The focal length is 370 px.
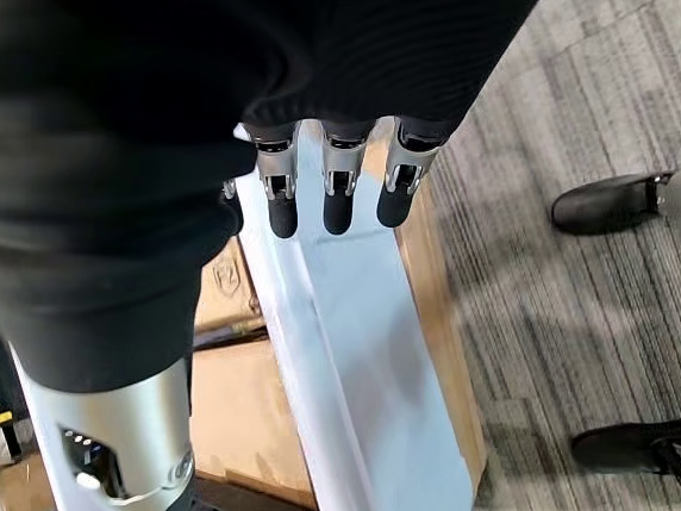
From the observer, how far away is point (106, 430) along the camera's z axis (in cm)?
6.4

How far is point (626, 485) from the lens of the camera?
560 millimetres

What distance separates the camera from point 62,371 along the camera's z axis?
2.26 inches

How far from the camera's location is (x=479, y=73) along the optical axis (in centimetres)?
7.7

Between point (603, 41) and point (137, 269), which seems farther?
point (603, 41)

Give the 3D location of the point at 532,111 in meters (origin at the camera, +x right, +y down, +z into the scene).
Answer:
(0.278, -0.208, 0.584)

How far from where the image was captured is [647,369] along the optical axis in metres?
0.543

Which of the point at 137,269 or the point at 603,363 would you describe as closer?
the point at 137,269

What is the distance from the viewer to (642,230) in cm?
54.2

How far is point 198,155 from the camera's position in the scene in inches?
2.11

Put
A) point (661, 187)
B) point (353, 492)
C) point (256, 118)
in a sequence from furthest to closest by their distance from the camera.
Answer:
1. point (661, 187)
2. point (353, 492)
3. point (256, 118)

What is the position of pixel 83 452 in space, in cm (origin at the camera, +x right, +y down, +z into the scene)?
(-4.7, 3.6, 6.4)

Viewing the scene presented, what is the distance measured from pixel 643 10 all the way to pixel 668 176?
0.233 meters

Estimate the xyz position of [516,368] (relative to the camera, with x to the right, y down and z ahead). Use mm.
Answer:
(279, 181, 607)

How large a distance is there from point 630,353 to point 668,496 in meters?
0.217

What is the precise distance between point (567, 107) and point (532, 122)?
1.76 inches

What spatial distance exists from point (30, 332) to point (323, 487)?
14.8cm

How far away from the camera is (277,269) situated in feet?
0.563

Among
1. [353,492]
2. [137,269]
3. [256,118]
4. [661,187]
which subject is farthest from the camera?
[661,187]

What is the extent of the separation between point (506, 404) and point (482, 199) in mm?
333

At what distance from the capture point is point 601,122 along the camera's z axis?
556 mm

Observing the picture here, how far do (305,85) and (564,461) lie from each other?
725 mm

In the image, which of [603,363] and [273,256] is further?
[603,363]
